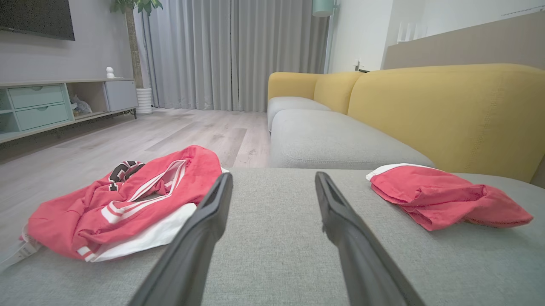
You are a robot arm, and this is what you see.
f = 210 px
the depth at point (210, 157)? 39 centimeters from the camera.
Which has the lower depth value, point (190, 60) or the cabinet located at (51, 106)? I'd say the cabinet located at (51, 106).
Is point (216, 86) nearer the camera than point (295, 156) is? no
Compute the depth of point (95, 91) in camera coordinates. Depth: 210 centimeters.
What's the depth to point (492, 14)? It's about 106 centimeters away.
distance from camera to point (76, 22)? About 203 centimeters from the camera.
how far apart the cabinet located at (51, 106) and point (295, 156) My estimate is 204 centimeters.
